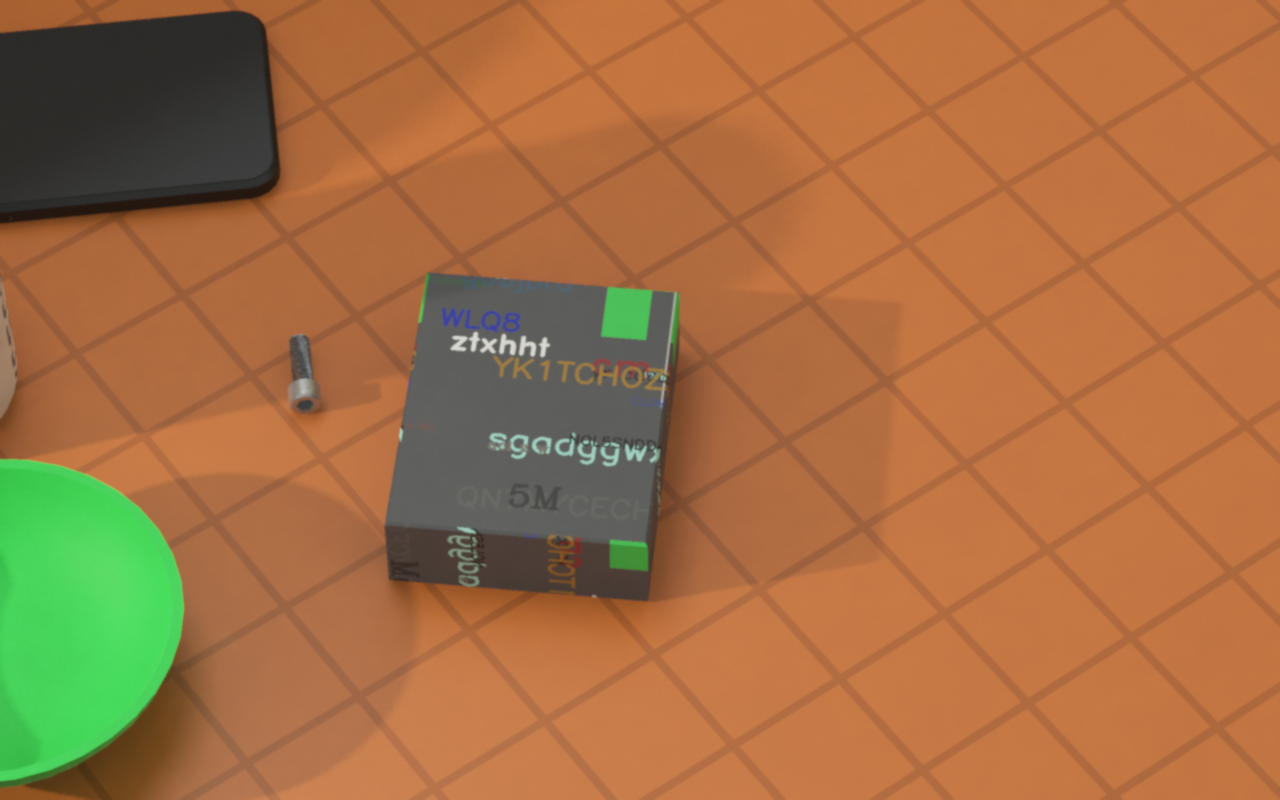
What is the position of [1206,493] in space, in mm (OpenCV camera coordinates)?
(158, 26, 1263)

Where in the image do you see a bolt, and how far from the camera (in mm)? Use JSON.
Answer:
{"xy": [302, 377], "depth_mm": 1279}

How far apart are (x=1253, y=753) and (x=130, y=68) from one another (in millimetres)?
394

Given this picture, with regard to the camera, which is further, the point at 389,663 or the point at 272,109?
the point at 272,109

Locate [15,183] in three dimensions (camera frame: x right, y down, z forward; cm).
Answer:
(-18.2, -6.3, 132.0)

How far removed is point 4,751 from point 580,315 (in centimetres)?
20.1

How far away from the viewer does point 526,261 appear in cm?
131.3

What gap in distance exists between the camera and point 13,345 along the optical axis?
4.188 ft

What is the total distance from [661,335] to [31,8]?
0.24m

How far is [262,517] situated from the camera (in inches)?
49.56

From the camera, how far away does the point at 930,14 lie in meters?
1.37

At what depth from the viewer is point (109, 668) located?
1222 mm

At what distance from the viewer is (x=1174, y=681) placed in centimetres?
122.5

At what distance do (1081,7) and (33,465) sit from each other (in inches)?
14.00

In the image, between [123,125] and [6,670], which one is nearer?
[6,670]

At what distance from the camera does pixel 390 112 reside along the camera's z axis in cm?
134.7

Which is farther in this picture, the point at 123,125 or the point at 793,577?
the point at 123,125

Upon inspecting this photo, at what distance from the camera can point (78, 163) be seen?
132.5 centimetres
